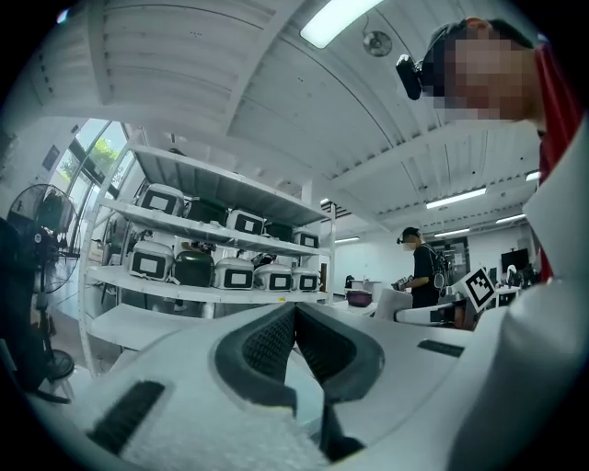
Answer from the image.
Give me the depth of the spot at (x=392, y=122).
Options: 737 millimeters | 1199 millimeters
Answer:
1199 millimeters
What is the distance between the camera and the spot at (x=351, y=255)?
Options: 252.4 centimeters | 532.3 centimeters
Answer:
532.3 centimeters
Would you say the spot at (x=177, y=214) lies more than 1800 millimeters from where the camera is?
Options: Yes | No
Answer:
No
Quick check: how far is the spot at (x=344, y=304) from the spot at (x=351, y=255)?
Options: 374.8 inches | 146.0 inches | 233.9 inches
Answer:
146.0 inches
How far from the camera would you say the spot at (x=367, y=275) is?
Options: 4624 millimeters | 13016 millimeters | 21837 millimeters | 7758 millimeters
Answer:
4624 millimeters
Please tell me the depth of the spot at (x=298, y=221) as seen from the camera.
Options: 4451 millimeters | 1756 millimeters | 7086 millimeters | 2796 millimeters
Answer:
1756 millimeters
